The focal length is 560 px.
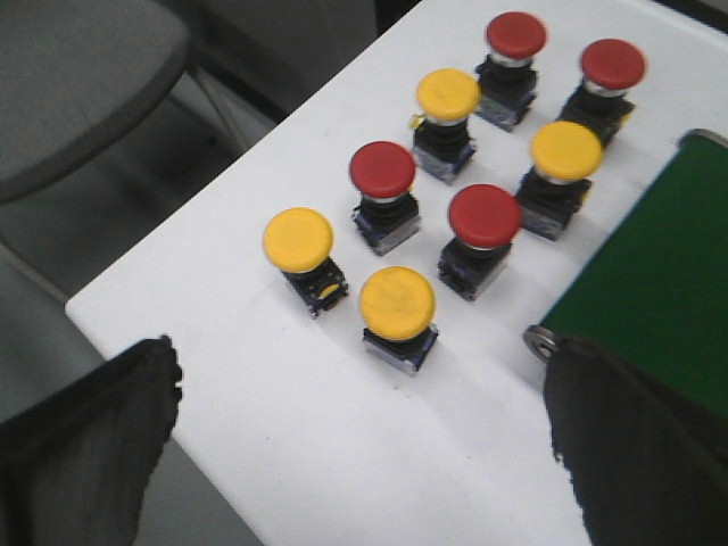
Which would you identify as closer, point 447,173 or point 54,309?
point 447,173

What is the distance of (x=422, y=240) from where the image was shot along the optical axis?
1.219ft

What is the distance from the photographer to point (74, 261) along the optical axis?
122.6 centimetres

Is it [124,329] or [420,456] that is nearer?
[420,456]

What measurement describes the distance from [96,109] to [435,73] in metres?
0.695

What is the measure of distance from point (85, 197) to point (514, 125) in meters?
1.176

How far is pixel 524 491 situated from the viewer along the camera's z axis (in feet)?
0.977

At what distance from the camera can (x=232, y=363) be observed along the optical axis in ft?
1.121

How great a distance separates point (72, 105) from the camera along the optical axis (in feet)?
2.835

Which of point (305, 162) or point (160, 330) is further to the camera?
point (305, 162)

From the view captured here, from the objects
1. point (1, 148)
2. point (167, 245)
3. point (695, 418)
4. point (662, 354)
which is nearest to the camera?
point (695, 418)

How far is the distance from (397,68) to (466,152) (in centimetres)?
11.3

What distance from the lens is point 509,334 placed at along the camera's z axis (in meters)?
0.338

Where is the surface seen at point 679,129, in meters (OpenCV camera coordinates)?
(0.221, -0.084, 0.396)

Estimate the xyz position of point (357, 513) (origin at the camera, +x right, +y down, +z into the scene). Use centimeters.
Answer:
(-0.4, 14.1, 29.8)

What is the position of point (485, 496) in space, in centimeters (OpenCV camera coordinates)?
(6.4, 13.2, 29.8)

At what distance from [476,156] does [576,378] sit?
316 millimetres

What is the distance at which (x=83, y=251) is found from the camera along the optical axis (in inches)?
48.65

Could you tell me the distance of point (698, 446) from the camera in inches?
2.72

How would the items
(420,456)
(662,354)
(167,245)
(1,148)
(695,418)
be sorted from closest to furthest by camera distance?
(695,418) → (662,354) → (420,456) → (167,245) → (1,148)

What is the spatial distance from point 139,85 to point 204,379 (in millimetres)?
680

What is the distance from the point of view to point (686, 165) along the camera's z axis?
0.304 meters

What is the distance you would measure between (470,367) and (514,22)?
216 millimetres
